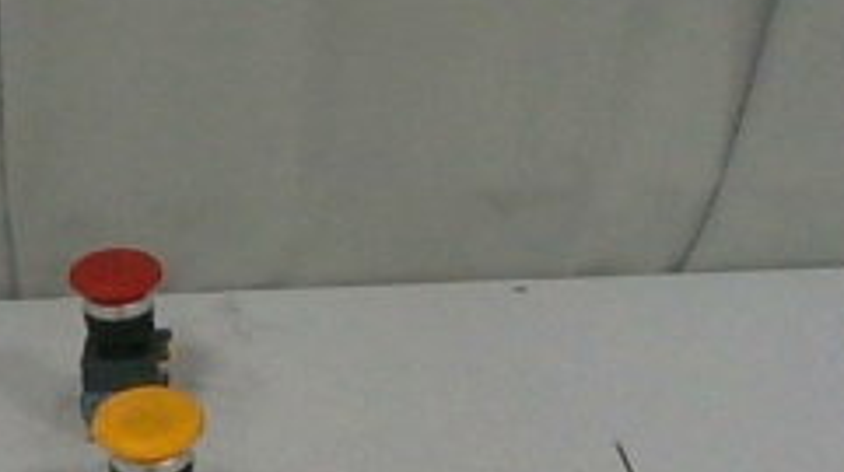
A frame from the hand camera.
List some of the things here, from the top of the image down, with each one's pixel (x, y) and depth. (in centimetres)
- red push button: [117, 277], 56.1 cm
- yellow push button: [148, 424], 46.9 cm

